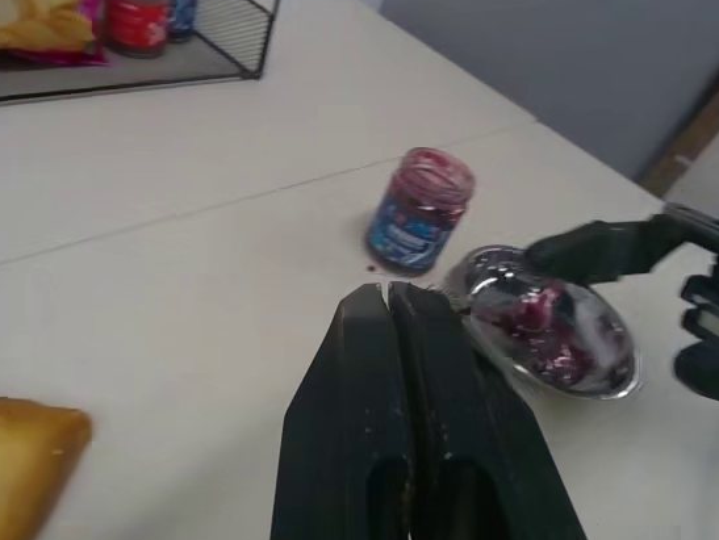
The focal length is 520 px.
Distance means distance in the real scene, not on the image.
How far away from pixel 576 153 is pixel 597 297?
403mm

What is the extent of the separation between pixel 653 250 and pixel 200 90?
40.1cm

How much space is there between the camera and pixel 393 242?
36.7 cm

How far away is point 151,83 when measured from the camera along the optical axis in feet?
1.498

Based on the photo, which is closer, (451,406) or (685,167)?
(451,406)

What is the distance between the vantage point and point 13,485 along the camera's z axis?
18.5 centimetres

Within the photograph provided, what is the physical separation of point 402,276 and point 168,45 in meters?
0.362

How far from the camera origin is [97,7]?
409 mm

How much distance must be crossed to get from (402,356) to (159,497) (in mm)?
188

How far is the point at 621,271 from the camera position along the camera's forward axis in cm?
31.8

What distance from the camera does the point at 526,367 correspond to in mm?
353

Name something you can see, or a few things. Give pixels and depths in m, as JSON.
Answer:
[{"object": "jam", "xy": [542, 327], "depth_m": 0.390}]

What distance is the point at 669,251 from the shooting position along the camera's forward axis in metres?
0.306

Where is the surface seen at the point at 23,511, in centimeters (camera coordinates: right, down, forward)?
(-12.1, 8.7, 18.5)

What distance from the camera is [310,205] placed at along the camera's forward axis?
41.3 centimetres

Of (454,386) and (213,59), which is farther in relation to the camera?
(213,59)

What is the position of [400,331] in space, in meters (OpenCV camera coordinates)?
(0.006, 0.009, 0.082)

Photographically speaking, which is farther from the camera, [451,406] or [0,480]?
[0,480]
